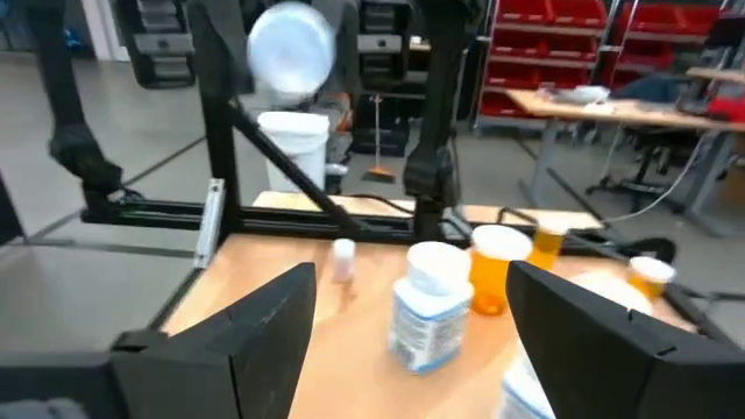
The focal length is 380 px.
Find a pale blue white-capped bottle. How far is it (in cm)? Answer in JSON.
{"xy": [430, 305], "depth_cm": 23.4}
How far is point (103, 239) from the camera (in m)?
2.117
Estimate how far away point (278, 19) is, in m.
0.144
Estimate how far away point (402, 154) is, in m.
3.549
